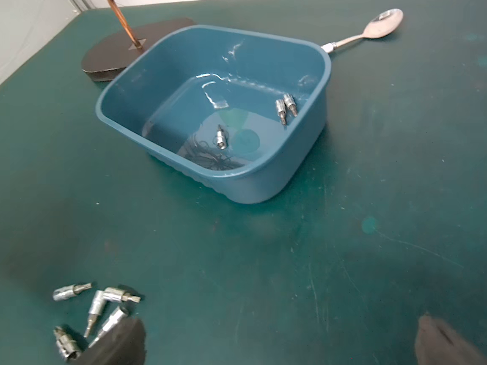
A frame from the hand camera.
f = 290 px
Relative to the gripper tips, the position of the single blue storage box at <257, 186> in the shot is higher.
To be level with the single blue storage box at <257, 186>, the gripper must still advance 15.0 centimetres.
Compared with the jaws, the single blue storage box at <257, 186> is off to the left.
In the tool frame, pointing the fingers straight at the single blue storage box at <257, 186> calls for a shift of 1.4 centimetres to the left and 2.7 centimetres down.
